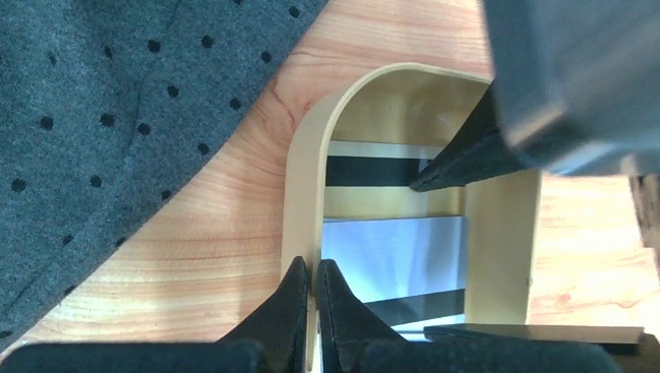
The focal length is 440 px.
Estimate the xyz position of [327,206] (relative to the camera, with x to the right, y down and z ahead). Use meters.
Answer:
(-0.001, 0.009, 0.186)

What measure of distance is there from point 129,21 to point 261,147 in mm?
64

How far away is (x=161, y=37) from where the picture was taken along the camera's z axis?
0.509 feet

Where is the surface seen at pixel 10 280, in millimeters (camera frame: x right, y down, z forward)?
(-94, 27, 124)

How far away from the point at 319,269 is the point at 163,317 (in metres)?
0.075

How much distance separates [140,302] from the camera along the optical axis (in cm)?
16.1

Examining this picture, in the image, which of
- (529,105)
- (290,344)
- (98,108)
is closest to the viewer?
(529,105)

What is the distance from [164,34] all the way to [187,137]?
37 millimetres

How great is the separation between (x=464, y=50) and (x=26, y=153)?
0.192 m

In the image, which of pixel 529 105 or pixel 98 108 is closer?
pixel 529 105

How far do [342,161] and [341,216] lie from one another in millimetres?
24

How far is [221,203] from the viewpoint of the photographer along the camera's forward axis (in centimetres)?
17.3

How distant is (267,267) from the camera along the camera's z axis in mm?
182

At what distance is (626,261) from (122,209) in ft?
0.978

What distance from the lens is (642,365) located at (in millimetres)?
94

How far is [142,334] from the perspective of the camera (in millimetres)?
161

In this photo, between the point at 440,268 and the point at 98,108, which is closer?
the point at 98,108

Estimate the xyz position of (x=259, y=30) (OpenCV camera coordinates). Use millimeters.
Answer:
(-26, -57, 165)

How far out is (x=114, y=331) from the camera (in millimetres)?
157

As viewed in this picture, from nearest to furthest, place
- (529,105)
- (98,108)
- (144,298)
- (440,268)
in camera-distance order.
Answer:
(529,105)
(98,108)
(144,298)
(440,268)

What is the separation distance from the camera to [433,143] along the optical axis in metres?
0.206

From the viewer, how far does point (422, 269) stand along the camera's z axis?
0.672 ft

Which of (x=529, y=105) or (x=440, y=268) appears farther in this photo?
(x=440, y=268)
